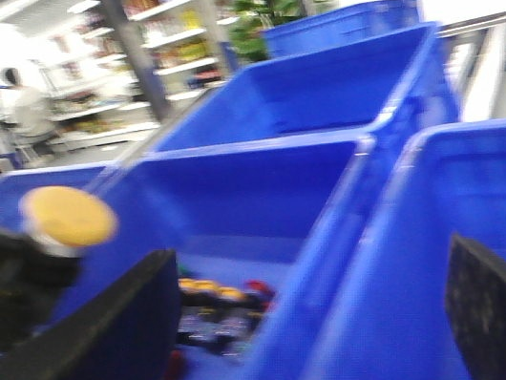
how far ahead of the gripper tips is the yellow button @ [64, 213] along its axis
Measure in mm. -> 98 millimetres
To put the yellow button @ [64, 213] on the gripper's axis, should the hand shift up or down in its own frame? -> down
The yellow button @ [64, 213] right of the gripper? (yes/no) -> no
